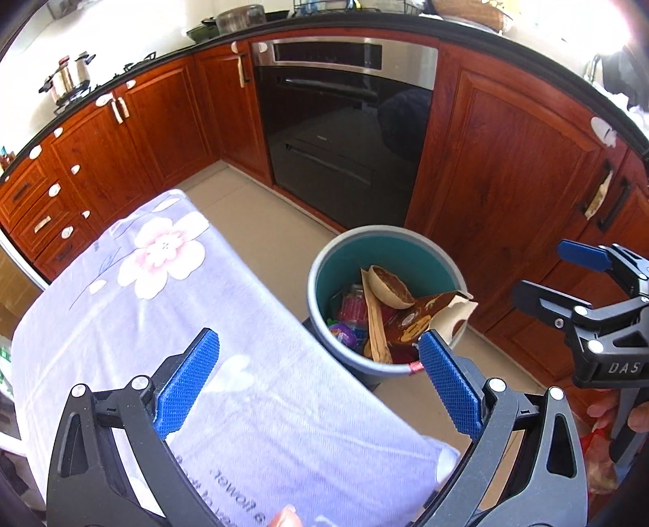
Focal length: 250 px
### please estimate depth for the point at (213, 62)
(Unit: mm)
719mm

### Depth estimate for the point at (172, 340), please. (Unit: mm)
237mm

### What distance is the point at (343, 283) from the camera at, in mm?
457mm

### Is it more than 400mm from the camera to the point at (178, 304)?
no

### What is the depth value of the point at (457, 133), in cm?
36.1cm

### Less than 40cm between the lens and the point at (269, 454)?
yes

